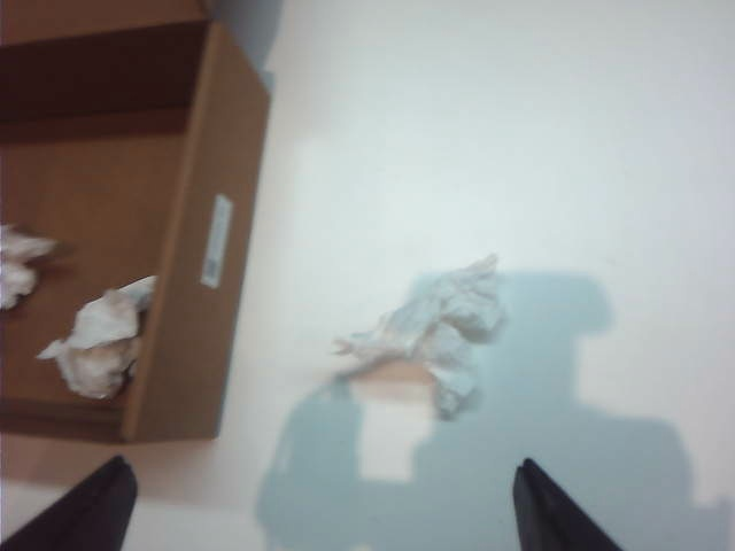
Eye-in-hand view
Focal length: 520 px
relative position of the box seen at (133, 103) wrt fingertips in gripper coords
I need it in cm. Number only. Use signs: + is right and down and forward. -13.6, -0.7, 24.7
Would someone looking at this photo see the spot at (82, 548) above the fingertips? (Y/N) N
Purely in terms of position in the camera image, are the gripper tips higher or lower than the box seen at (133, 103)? lower
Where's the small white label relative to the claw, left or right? left
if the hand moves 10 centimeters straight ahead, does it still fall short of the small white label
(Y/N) Y
